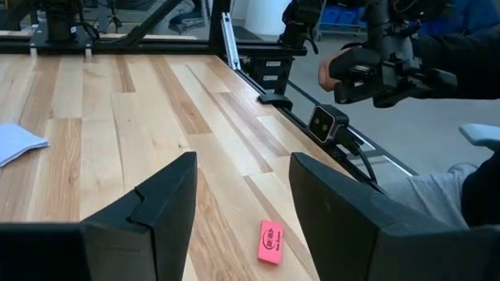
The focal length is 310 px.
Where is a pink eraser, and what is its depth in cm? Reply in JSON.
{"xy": [271, 232], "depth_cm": 28.1}
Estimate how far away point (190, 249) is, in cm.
26.2
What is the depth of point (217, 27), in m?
0.770
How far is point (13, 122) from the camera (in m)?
0.405
